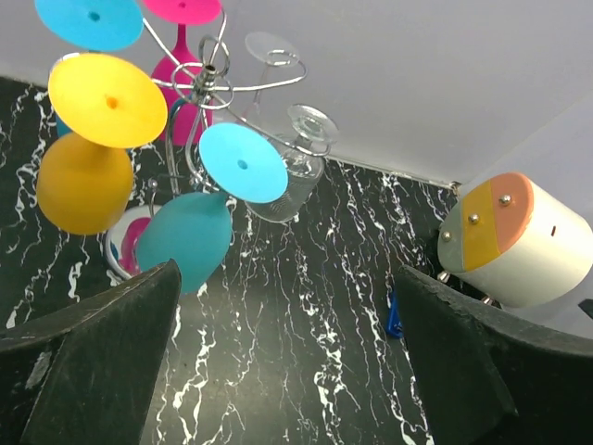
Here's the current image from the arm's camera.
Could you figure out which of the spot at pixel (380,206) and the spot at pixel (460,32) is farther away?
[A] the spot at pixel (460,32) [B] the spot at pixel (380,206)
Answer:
B
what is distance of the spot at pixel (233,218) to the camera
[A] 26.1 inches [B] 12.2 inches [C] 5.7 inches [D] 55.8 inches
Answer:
A
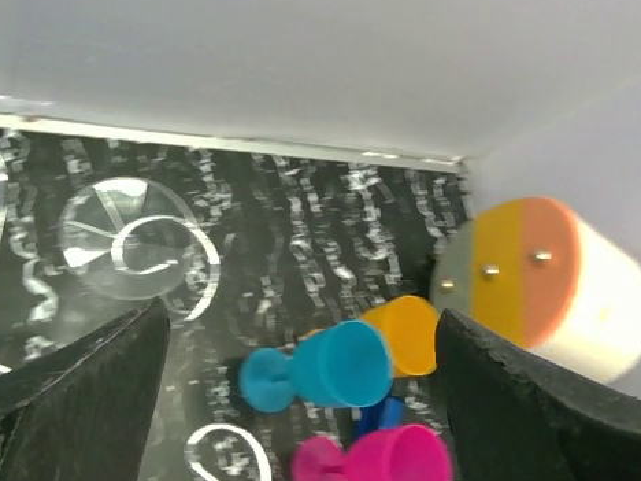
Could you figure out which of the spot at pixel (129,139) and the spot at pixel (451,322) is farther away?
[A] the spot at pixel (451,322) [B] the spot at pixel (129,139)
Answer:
B
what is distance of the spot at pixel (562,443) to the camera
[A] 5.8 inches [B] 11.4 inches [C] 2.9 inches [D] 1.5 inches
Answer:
C
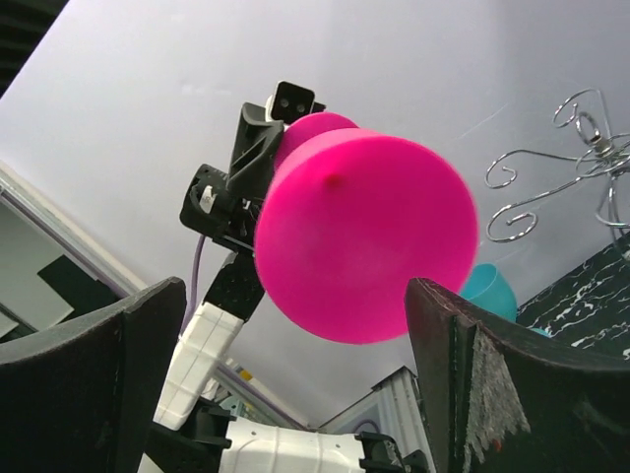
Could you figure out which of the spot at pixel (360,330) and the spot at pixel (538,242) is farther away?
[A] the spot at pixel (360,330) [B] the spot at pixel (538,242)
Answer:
B
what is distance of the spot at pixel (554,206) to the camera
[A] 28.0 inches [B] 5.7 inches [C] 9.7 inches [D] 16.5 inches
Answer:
A
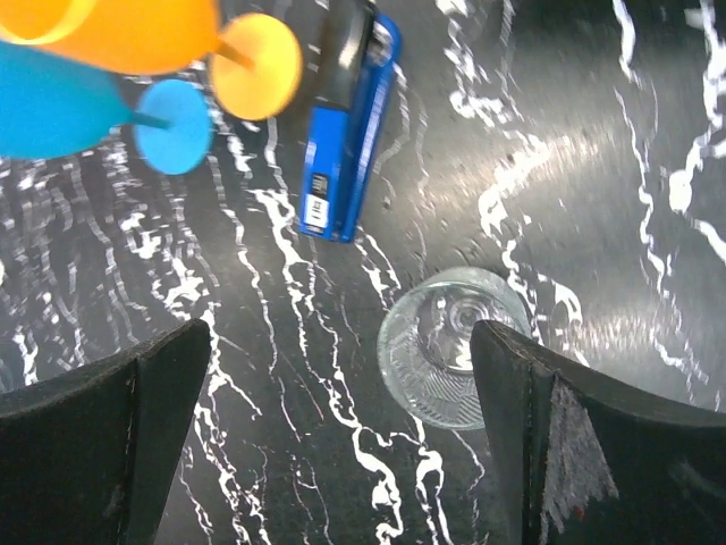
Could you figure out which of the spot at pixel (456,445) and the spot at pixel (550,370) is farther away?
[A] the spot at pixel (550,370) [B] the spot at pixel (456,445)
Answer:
B
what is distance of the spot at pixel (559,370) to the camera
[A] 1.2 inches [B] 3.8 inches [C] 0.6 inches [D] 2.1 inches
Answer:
B
